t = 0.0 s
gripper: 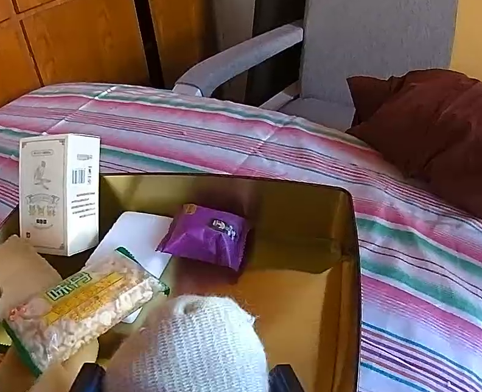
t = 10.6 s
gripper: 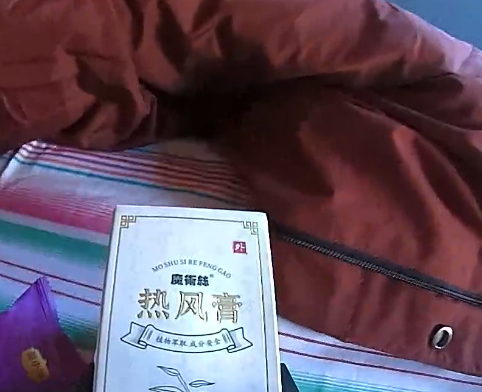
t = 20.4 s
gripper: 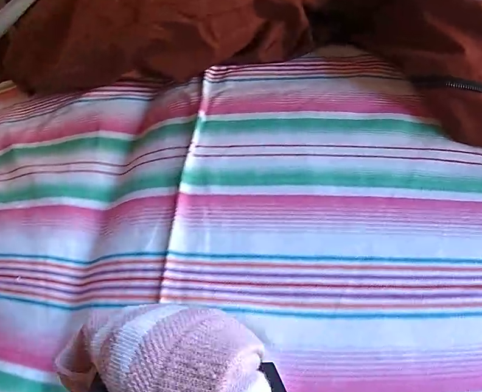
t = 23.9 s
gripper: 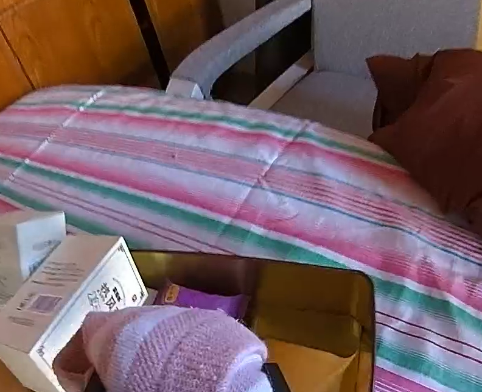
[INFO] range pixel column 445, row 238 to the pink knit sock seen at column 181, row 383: 10.3 in
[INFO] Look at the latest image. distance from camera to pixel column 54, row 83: 33.1 in
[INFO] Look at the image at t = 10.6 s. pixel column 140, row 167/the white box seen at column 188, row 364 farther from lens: Pixel column 140, row 167
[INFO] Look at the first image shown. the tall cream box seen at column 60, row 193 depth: 10.8 in
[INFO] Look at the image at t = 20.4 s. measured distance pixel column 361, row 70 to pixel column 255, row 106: 3.7 in
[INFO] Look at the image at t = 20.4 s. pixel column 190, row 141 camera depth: 9.9 in
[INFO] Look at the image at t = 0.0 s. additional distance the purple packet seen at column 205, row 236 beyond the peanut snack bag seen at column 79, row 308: 2.8 in
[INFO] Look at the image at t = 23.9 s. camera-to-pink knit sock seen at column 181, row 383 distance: 3.2 in
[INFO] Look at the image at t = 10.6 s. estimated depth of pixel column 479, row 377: 7.0 in
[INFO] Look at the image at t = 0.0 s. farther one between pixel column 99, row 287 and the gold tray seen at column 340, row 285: The gold tray seen at column 340, row 285
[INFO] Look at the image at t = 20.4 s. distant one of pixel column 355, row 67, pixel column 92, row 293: Pixel column 355, row 67
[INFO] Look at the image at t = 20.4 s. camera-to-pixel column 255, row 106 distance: 10.5 in
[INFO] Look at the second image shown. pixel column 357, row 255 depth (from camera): 7.0 in
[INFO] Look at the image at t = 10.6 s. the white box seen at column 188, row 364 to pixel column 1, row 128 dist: 7.8 in
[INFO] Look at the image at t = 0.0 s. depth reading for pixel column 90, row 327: 8.0 in
